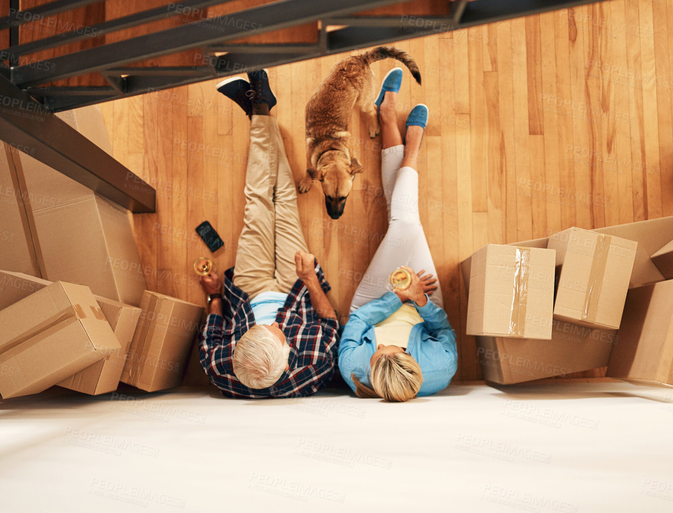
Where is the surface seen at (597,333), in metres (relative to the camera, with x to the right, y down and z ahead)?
(1.10, 0.33, 1.67)

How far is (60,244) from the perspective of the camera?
1.86m

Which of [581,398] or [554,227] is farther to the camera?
[554,227]

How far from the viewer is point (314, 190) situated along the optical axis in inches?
88.4

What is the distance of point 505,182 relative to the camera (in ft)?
7.24

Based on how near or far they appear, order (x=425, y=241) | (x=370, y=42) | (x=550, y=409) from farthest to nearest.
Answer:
(x=425, y=241) > (x=550, y=409) > (x=370, y=42)

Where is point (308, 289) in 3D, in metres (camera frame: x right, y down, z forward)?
(-0.15, 0.17, 2.04)

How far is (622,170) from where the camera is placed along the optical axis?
2.21 meters

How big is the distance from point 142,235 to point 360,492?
2042 mm

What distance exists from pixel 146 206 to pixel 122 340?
2.74ft

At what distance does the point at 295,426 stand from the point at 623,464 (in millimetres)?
774

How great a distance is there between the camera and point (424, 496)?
2.16 feet

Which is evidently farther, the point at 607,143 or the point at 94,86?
the point at 607,143

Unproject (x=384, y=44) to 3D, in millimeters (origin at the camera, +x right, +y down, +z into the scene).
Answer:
(123, -547, 1021)

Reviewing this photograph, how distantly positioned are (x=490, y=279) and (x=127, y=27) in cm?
143

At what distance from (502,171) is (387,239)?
30.8 inches

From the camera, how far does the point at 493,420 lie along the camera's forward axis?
3.71 ft

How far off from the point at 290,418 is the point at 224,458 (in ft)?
1.56

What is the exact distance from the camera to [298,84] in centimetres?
226

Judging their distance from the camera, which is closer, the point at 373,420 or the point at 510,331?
the point at 373,420

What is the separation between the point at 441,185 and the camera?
2.21m

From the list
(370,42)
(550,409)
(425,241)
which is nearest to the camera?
(370,42)

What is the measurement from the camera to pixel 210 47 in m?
1.05
